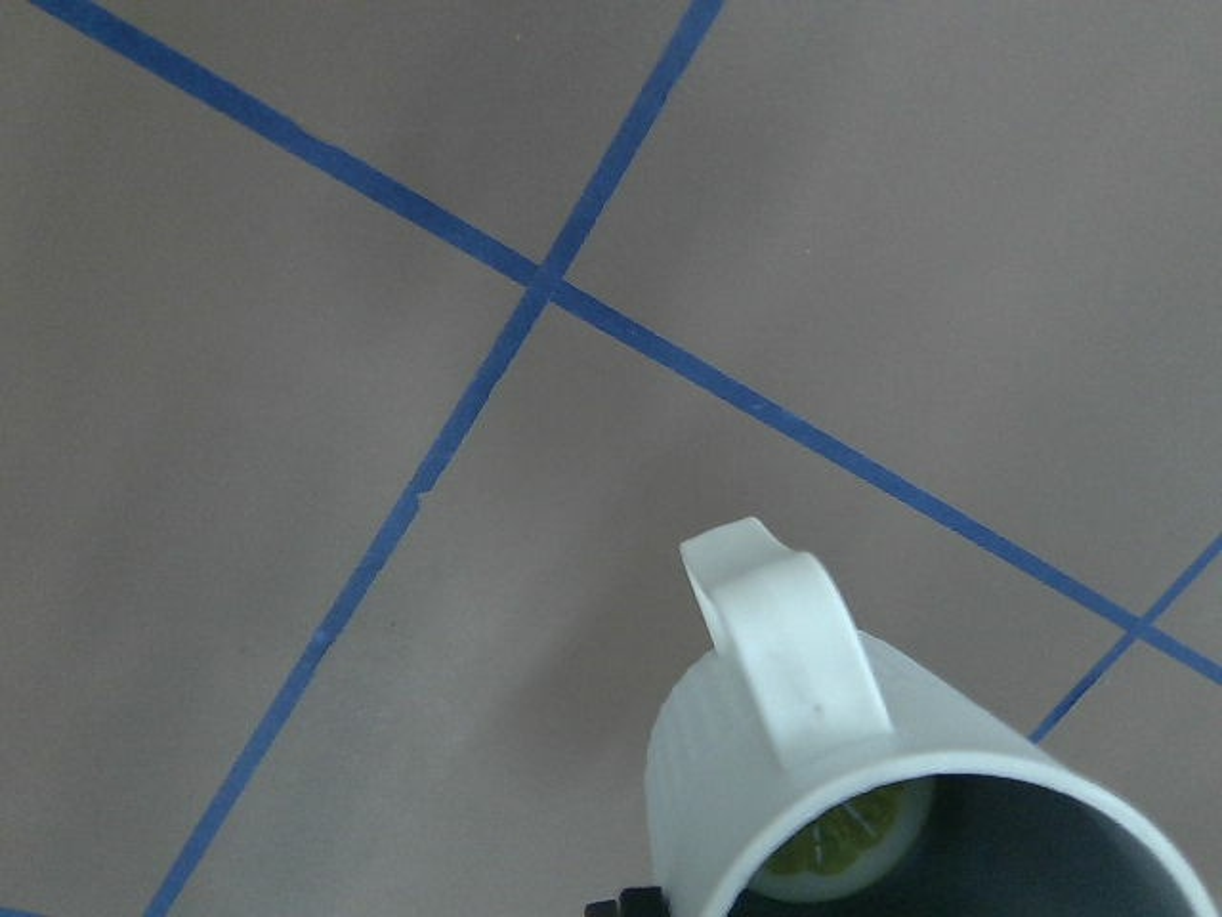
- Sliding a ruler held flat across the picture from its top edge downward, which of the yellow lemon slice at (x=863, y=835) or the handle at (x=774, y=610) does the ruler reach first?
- The handle
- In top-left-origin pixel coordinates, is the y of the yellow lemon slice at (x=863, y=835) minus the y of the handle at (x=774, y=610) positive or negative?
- Positive
